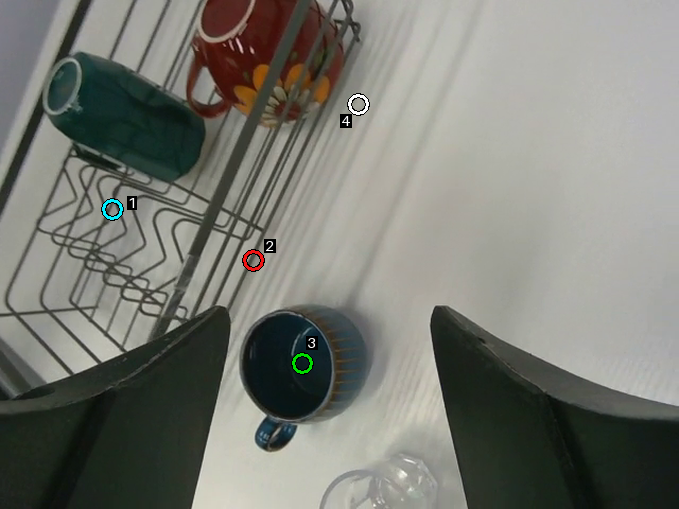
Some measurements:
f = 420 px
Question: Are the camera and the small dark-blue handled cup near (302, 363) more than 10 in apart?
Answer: yes

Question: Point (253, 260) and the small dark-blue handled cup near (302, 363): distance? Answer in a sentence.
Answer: From point (253, 260) to the small dark-blue handled cup near (302, 363) it is 4 in.

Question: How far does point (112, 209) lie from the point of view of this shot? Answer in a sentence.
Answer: Seen from the camera, point (112, 209) lies at a depth of 19 in.

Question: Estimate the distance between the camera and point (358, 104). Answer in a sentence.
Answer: Judging by eye, point (358, 104) is 14 in from the camera.

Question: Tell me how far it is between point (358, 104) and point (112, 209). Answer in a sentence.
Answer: Measured in 3D, the distance from point (358, 104) to point (112, 209) is 12 in.

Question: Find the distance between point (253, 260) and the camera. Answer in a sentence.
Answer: Point (253, 260) has a depth from the camera of 15 in.

